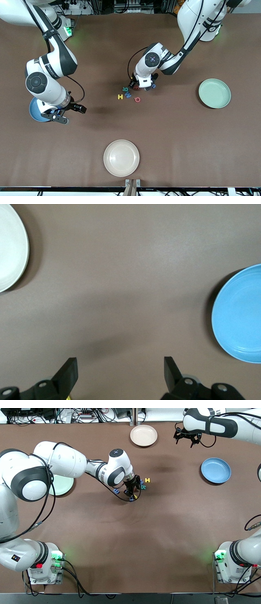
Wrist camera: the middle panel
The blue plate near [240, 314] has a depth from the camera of 32.0 cm.
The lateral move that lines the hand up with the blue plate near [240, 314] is 23.6 cm right.
